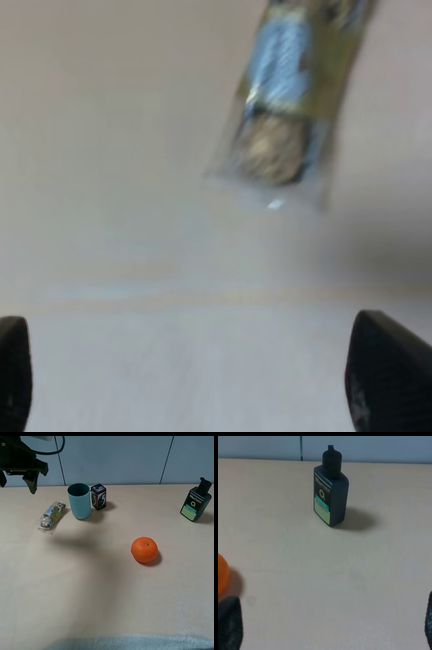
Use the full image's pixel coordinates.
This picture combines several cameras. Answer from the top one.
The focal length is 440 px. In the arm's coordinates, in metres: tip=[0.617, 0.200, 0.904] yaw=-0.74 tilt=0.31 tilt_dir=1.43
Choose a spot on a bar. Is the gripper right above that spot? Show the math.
Bar: pixel (286, 117)
Going straight down, the gripper lands at: (212, 233)
Gap right in the picture: about 0.038 m
Gap up in the picture: about 0.070 m
Picture right, in the arm's axes = (cos(yaw), sin(yaw)) = (cos(-0.74), sin(-0.74)) = (0.738, -0.674)
Picture up, in the arm's axes = (-sin(yaw), cos(yaw)) = (0.674, 0.738)
Move = gap right * picture right + gap up * picture up = 0.038 * (0.738, -0.674) + 0.070 * (0.674, 0.738) = (0.075, 0.026) m
Goal = tip + move = (0.617, 0.200) + (0.075, 0.026) = (0.692, 0.226) m
Length of the move = sqrt(0.075^2 + 0.026^2) = 0.079 m
Lined up (within 0.02 m)? 0.079 >= 0.02, so no
